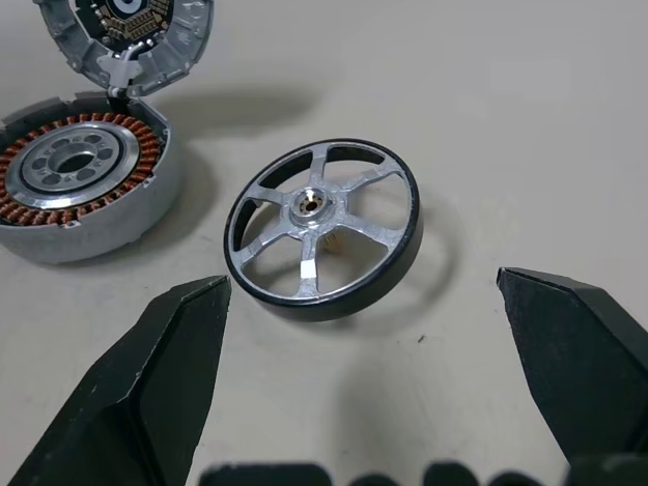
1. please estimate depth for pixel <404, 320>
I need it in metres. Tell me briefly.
Pixel <404, 320> is at a depth of 0.158 metres.
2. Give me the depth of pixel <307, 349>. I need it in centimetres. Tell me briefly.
Pixel <307, 349> appears at a camera distance of 15.2 centimetres.
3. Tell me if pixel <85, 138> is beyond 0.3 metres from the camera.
no
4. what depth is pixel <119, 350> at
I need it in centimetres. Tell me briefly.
In this image, the depth of pixel <119, 350> is roughly 6.5 centimetres.
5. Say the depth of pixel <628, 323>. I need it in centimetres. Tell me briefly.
The camera sees pixel <628, 323> at a depth of 6.9 centimetres.
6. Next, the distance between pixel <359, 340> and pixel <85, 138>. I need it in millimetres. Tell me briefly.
Pixel <359, 340> and pixel <85, 138> are 163 millimetres apart.
